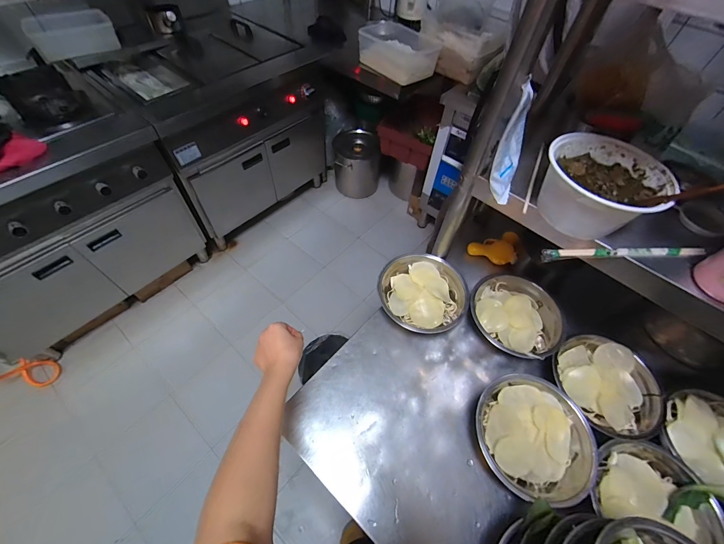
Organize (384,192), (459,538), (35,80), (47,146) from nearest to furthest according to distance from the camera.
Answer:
1. (459,538)
2. (47,146)
3. (35,80)
4. (384,192)

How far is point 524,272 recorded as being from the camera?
77.2 cm

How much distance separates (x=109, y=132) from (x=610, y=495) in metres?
1.536

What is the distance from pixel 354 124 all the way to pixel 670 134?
1717 millimetres

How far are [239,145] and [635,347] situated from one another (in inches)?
58.80

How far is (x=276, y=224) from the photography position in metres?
1.814

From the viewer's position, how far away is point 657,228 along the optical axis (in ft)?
1.598

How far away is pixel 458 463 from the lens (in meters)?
0.534

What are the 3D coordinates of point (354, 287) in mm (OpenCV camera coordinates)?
(-38, 79, 1606)

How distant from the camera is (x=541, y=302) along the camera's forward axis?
67.5 cm

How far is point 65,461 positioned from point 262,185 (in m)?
1.440

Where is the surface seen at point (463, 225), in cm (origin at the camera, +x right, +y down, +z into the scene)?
(26.5, -12.2, 80.7)

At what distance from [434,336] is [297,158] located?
4.508ft

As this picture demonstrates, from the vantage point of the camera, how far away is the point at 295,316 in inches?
60.76

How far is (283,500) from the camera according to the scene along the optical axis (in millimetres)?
1094

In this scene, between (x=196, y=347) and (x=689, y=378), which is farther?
(x=196, y=347)

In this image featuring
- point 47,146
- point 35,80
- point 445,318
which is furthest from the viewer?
point 35,80

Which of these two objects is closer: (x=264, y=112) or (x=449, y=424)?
(x=449, y=424)

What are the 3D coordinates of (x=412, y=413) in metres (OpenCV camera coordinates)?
(0.095, 0.264, 0.577)

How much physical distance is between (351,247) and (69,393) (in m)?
1.427

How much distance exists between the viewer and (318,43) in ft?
5.090

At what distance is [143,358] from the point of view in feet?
4.588

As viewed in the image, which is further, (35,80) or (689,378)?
(35,80)
